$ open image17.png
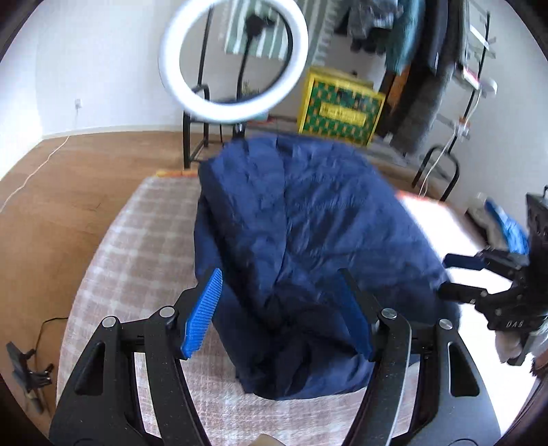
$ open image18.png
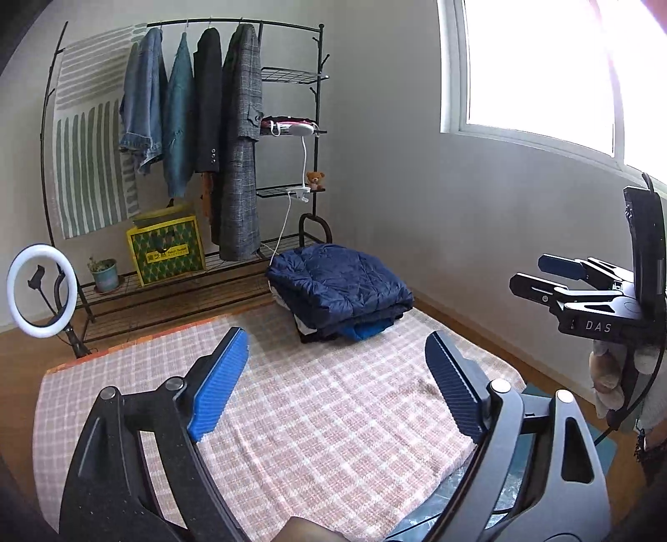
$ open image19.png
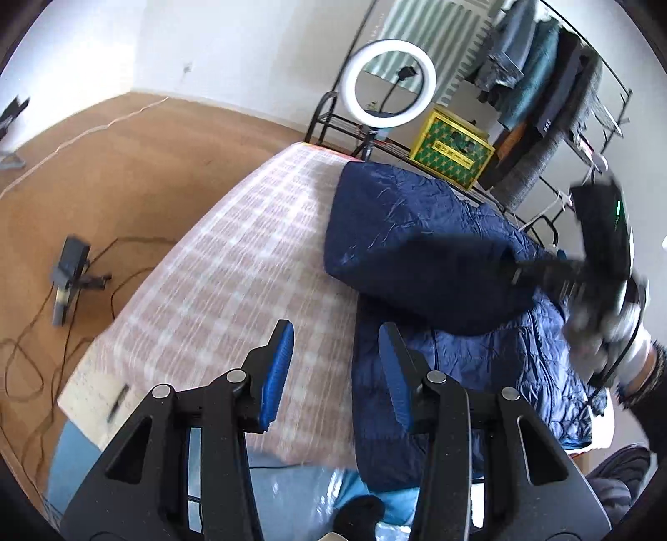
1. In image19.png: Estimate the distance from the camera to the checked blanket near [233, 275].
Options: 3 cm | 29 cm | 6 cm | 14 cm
29 cm
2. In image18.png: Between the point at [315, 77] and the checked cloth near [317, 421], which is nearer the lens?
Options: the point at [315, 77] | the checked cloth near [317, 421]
the checked cloth near [317, 421]
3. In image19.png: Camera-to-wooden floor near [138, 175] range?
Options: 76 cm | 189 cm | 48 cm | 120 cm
76 cm
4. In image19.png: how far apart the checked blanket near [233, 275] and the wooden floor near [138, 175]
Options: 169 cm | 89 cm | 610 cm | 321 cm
89 cm
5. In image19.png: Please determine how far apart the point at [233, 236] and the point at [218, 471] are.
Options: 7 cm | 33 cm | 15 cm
33 cm
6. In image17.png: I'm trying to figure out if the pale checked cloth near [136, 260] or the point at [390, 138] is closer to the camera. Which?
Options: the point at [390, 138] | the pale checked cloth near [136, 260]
the pale checked cloth near [136, 260]
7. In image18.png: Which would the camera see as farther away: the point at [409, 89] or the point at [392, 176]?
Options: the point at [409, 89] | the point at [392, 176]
the point at [392, 176]
